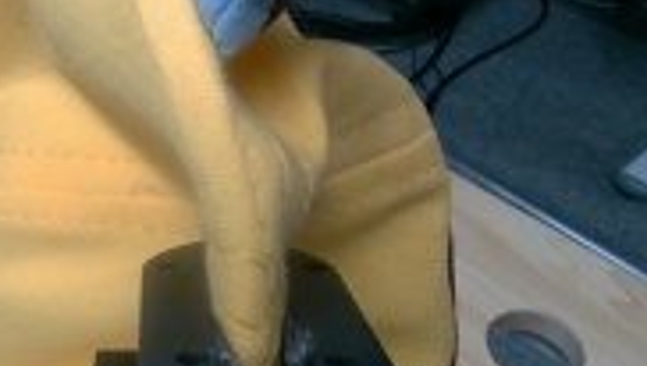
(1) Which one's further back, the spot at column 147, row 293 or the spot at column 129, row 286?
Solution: the spot at column 129, row 286
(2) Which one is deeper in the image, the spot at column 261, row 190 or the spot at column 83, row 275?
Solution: the spot at column 83, row 275
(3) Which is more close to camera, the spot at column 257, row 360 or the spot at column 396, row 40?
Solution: the spot at column 257, row 360
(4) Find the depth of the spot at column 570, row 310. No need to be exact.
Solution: 46 cm
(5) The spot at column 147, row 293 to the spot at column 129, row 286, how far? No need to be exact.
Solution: 3 cm
